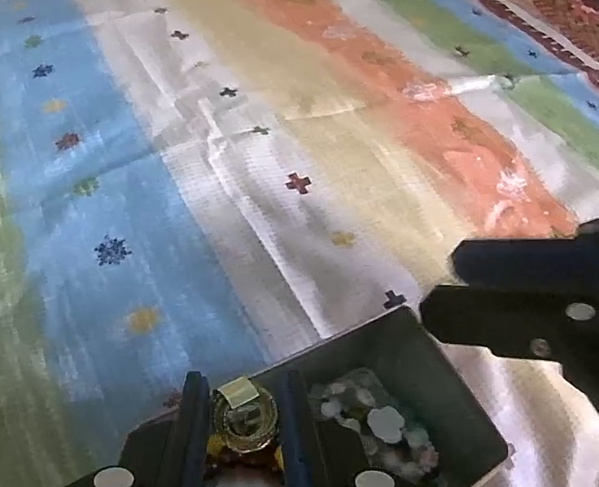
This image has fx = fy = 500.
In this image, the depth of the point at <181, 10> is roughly 50.4 centimeters.
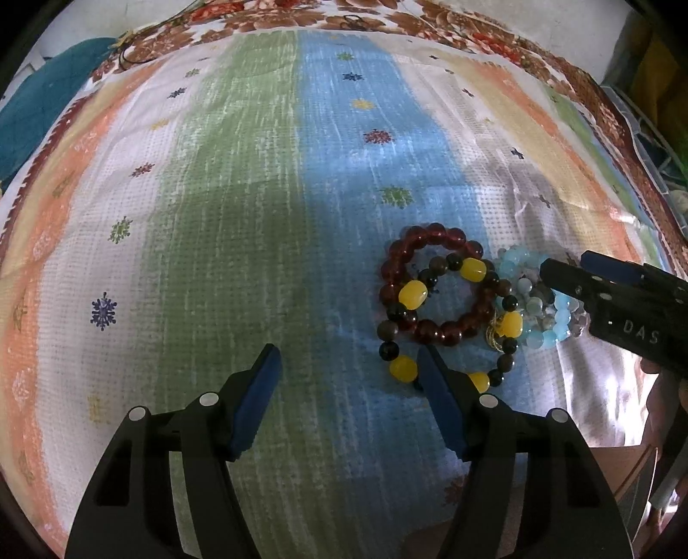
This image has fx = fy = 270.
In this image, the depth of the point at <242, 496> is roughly 8.3 centimeters.
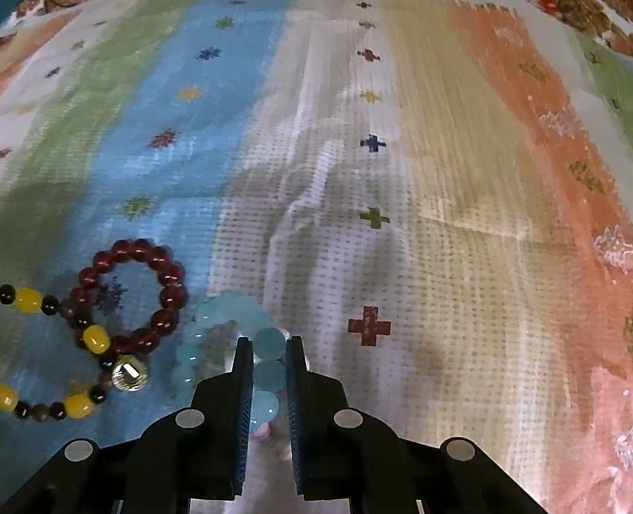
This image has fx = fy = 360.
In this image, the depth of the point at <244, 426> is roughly 8.1 centimeters.
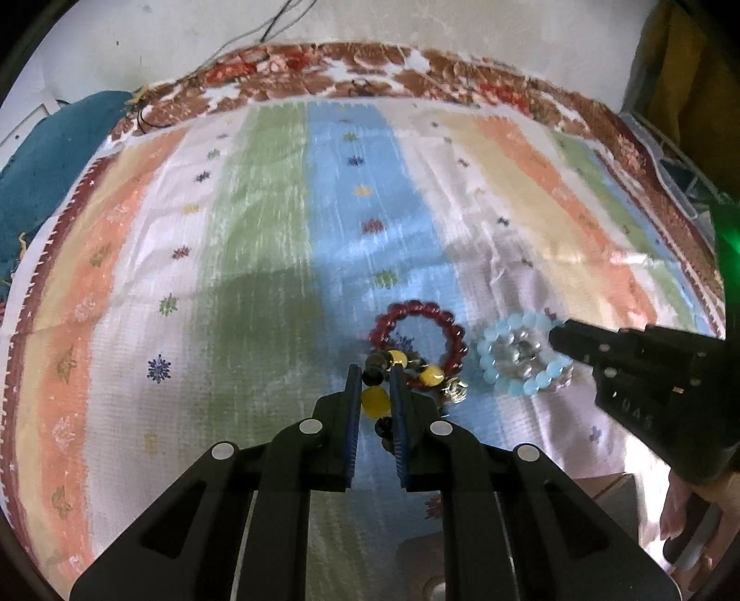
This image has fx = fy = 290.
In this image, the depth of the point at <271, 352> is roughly 18.8 centimeters.
